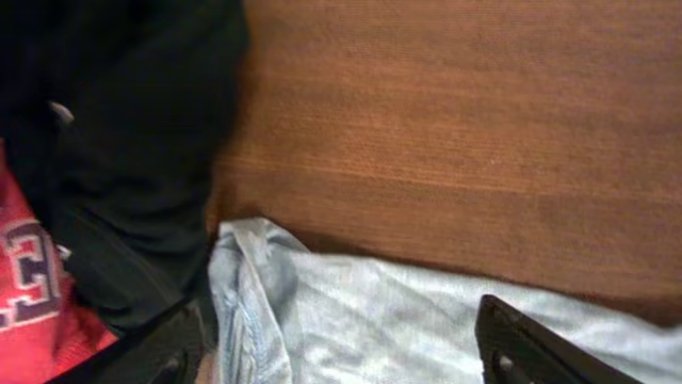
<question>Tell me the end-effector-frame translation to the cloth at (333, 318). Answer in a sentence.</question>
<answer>The hand-frame displacement from the fingertips to the cloth at (333, 318) is 4 mm left, 64 mm down and 61 mm forward.</answer>
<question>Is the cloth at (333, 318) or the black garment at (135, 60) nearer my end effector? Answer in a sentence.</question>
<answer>Between the cloth at (333, 318) and the black garment at (135, 60), the closer to the fingers is the cloth.</answer>
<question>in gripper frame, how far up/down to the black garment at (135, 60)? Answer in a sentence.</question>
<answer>The up/down move of the end effector in its own frame that lines it up with the black garment at (135, 60) is 57 mm up.</answer>
